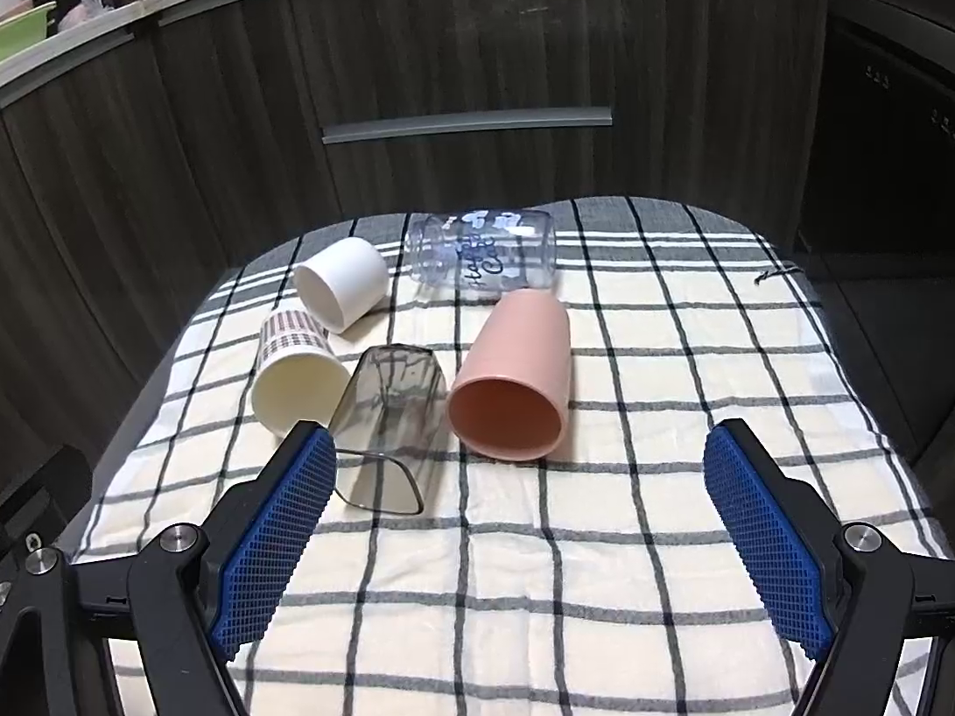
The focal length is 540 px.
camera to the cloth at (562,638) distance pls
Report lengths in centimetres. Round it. 24 cm, roughly.
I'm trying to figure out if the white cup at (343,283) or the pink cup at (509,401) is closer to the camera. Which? That's the pink cup.
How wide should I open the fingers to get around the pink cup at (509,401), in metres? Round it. I'd say 0.07 m.
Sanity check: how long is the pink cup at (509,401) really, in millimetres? close to 117 mm
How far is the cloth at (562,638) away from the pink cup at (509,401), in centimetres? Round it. Close to 16 cm.
